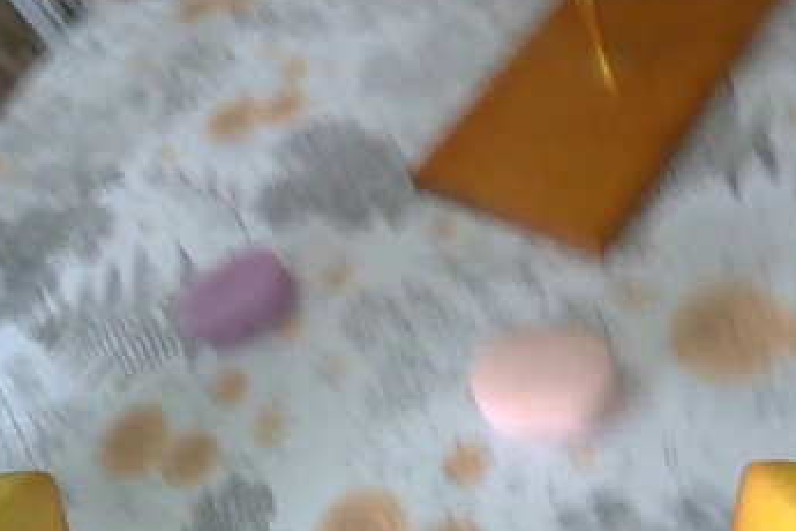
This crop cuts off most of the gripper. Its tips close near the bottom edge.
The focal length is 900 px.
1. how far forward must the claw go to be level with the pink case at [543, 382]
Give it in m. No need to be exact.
Still 0.22 m.
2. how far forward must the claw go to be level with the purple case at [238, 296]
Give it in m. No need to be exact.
Still 0.32 m.
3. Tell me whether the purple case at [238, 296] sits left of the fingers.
yes
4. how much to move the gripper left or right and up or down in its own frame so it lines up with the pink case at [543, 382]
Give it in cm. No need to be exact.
To center the pink case at [543, 382] on the tool axis, the gripper moves 6 cm right and 16 cm down.
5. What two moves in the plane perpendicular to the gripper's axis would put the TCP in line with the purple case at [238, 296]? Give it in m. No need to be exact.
It's 0.08 m left and 0.18 m down in the gripper's frame.
